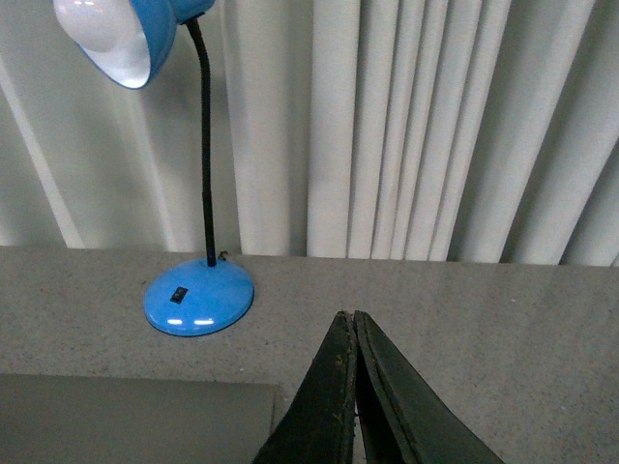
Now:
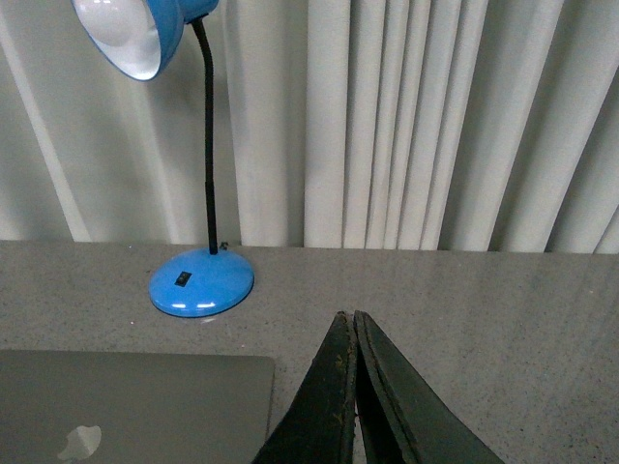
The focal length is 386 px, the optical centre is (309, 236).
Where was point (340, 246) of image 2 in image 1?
[345, 256]
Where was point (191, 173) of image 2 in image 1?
[188, 179]
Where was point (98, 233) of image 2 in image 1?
[91, 239]
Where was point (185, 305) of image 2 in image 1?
[181, 322]
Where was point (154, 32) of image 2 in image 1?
[142, 36]
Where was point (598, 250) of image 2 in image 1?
[616, 263]
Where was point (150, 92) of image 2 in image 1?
[143, 94]
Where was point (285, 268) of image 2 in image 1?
[287, 280]
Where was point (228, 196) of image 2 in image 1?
[227, 203]
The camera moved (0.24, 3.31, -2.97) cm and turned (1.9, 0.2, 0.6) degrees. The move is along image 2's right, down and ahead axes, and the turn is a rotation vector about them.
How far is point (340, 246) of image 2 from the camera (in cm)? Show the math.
In image 1: (345, 256)
Lens distortion: small
Without the rotation = (345, 256) rotated by (-1.9, -0.2, -0.6) degrees = (344, 268)
Disparity in y = 268 - 246 = 22 px
Pixels from centre = 268 - 236 = 32 px
Depth = (focal length · move down - pixels from centre · move ahead) / disparity = (386 · 3.31 - 32 · (-2.97)) / 22 = (1277.66 - (-95.04)) / 22 = 1372.7 / 22 = 62.4 cm
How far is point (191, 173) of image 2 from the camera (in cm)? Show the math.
In image 1: (188, 179)
Lens distortion: small
Without the rotation = (188, 179) rotated by (-1.9, -0.2, -0.6) degrees = (187, 193)
Disparity in y = 193 - 173 = 20 px
Pixels from centre = 193 - 236 = -43 px
Depth = (focal length · move down - pixels from centre · move ahead) / disparity = (386 · 3.31 - (-43) · (-2.97)) / 20 = (1277.66 - 127.71) / 20 = 1149.95 / 20 = 57.5 cm
